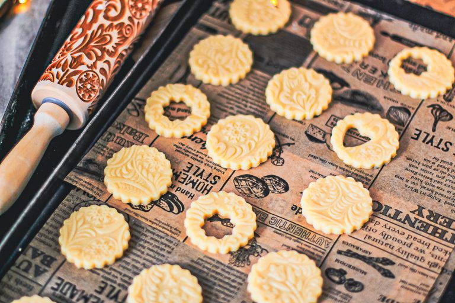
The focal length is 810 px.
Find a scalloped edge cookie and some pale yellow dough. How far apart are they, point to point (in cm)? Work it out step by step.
Scalloped edge cookie: at (326, 210), depth ~ 69.9 cm
Pale yellow dough: at (224, 210), depth ~ 69.7 cm
Gap across the image ~ 8.7 cm
Depth gap = 69.9 - 69.7 = 0.2 cm
Straight-line distance = sqrt(gap across the image**2 + depth gap**2) = sqrt(8.7**2 + 0.2**2) = 8.7 cm
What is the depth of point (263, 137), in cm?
74.4
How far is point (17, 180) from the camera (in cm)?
66.6
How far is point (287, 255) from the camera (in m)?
0.673
